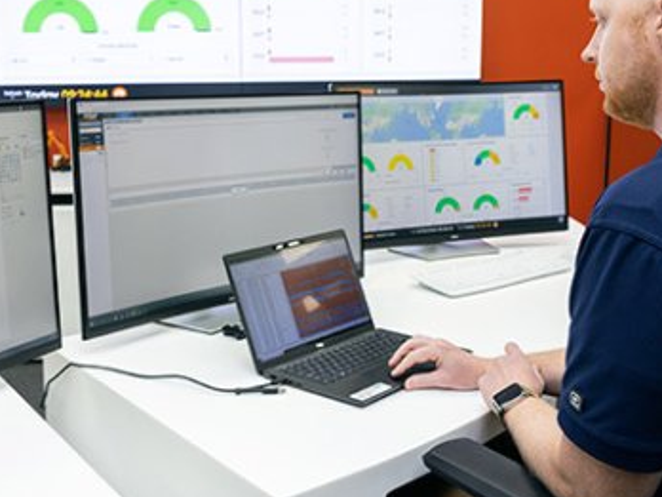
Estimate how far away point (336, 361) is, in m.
1.318
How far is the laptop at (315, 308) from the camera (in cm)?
134.7
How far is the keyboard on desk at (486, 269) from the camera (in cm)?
179.2
